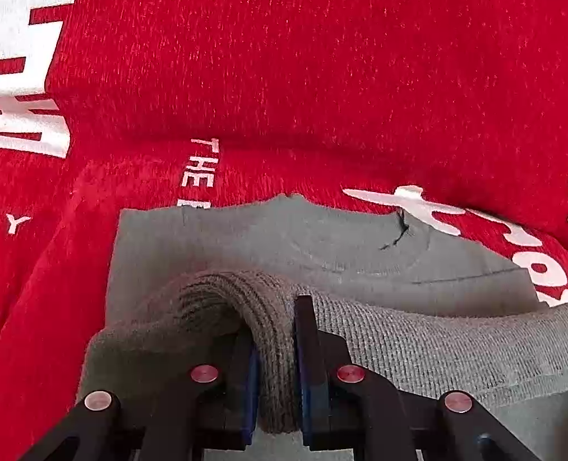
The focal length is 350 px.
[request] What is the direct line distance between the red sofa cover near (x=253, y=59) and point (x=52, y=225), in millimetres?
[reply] Best guess: 256 mm.
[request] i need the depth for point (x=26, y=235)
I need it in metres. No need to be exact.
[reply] Somewhere near 0.27 m.
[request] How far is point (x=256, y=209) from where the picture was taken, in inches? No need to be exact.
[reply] It's 13 in away.
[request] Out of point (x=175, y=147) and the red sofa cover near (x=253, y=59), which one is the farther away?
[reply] Point (x=175, y=147), by depth.
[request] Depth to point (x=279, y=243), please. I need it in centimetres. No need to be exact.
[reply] It's about 30 cm away.
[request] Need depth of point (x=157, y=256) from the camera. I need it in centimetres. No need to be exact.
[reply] That's 25 cm.
